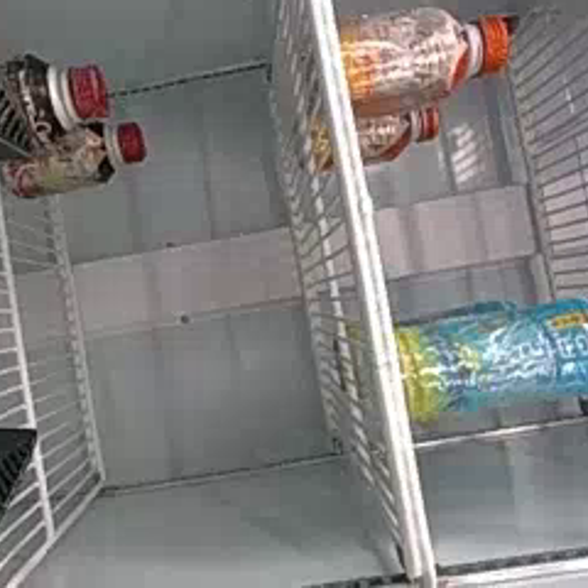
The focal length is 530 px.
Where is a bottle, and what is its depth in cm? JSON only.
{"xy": [82, 162], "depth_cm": 48.2}
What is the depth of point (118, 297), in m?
0.645
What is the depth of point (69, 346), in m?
0.641
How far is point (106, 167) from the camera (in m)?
0.500
